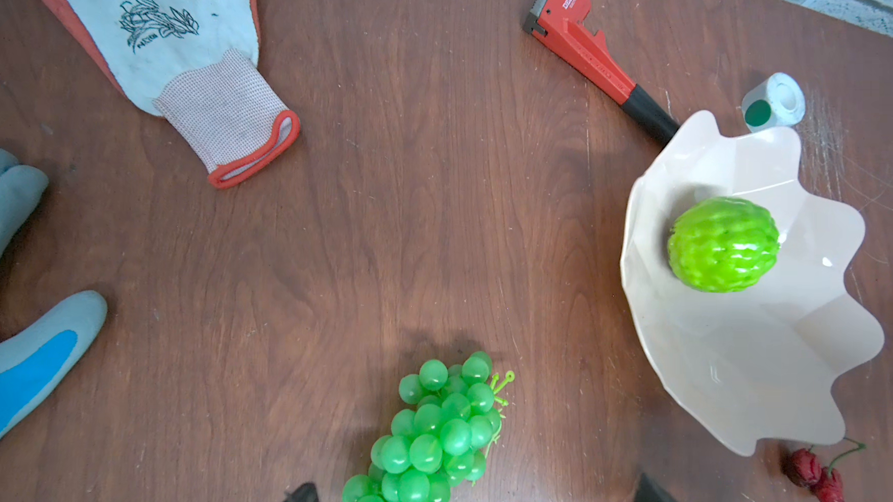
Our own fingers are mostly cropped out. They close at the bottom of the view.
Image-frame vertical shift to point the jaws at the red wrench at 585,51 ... up
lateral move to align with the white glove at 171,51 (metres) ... left 0.20
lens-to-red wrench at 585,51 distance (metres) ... 0.32
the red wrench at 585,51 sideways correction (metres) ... right 0.10
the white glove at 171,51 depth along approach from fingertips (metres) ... 0.21
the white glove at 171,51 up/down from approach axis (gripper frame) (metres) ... up 0.12
